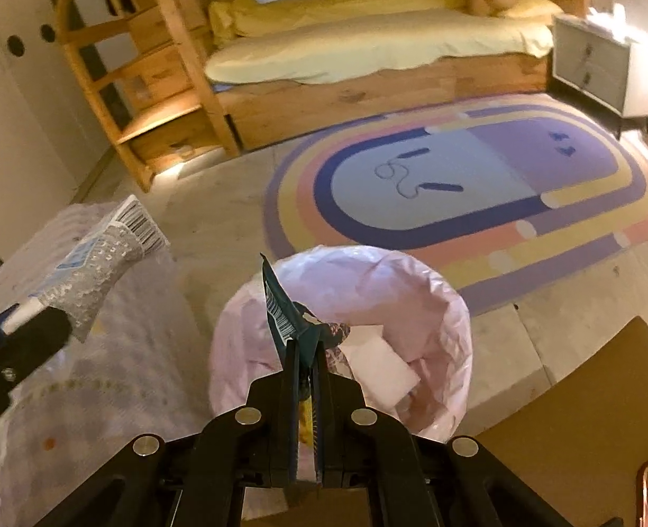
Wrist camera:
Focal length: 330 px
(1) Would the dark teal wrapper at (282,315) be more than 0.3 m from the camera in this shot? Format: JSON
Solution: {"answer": false}
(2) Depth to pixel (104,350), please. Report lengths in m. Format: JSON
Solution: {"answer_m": 0.230}
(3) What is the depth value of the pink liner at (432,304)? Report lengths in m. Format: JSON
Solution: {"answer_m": 0.339}
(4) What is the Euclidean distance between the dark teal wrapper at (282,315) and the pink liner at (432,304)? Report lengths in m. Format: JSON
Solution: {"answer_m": 0.250}
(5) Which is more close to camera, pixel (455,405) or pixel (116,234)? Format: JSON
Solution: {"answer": "pixel (116,234)"}
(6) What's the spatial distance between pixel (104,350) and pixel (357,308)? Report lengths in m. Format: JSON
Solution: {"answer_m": 0.324}
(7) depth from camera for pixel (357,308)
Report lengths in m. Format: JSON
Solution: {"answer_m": 0.451}
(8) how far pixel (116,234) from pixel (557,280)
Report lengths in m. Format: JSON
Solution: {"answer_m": 0.765}
